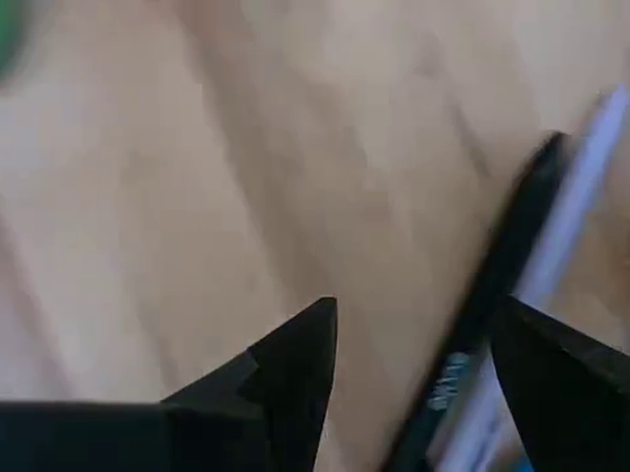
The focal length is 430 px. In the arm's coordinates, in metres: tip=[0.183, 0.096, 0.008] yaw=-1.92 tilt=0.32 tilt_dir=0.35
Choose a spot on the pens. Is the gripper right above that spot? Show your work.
Pens: pixel (502, 283)
Going straight down, the gripper lands at: (420, 293)
Error right in the picture ≈ 0.023 m
Error up in the picture ≈ 0.004 m
Picture right, in the arm's axes = (cos(yaw), sin(yaw)) = (cos(-1.92), sin(-1.92)) = (-0.342, -0.940)
Picture up, in the arm's axes = (-sin(yaw), cos(yaw)) = (0.940, -0.342)
Move = error right · picture right + error up · picture up = 0.023 · (-0.342, -0.940) + 0.004 · (0.940, -0.342) = (-0.004, -0.023) m
Target = tip + move = (0.183, 0.096) + (-0.004, -0.023) = (0.179, 0.073) m
Length of the move = √((-0.004)² + (-0.023)²) = 0.023 m
Lined up (within 0.02 m)? 0.023 ≥ 0.02, so no
